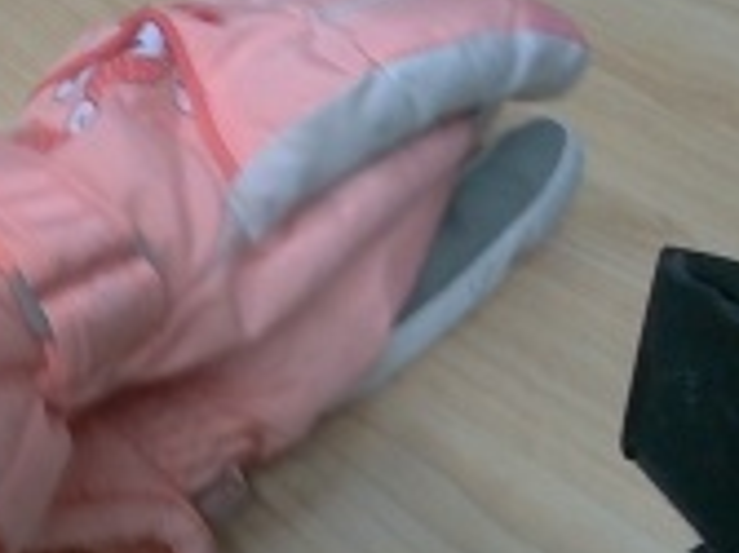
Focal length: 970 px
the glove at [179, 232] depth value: 170 millimetres
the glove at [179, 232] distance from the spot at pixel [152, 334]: 19 millimetres
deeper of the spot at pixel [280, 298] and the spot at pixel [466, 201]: the spot at pixel [466, 201]
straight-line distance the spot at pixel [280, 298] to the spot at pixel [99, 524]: 55 millimetres
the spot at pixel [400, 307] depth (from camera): 223 millimetres
